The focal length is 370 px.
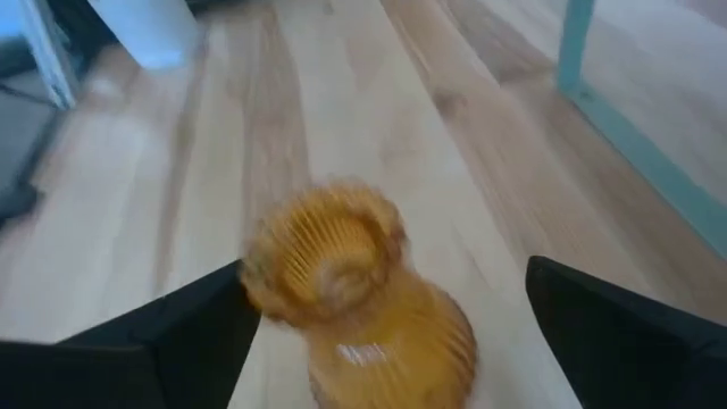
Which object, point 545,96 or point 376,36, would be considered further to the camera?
point 376,36

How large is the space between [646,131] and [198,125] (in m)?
0.29

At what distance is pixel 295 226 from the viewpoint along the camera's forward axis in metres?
0.10

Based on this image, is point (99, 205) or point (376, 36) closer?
point (99, 205)

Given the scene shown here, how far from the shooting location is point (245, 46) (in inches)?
13.91

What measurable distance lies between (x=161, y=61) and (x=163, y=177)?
0.17 meters

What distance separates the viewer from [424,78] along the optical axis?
25.8 cm

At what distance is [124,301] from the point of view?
0.20 metres

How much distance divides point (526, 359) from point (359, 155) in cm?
14.1

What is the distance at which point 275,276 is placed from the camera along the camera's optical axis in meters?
0.09

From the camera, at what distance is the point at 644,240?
0.513ft

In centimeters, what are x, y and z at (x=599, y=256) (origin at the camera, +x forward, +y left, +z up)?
(15.7, -10.0, -2.1)

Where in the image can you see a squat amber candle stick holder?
(353, 297)

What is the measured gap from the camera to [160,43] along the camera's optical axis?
34.9 cm

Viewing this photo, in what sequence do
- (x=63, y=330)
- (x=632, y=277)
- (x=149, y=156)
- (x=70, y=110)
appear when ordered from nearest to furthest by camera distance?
(x=632, y=277), (x=63, y=330), (x=149, y=156), (x=70, y=110)

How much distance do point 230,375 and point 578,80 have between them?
23.9cm

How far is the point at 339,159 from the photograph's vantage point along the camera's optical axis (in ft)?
0.76

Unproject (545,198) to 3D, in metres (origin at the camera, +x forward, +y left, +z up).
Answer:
(0.180, -0.088, 0.004)
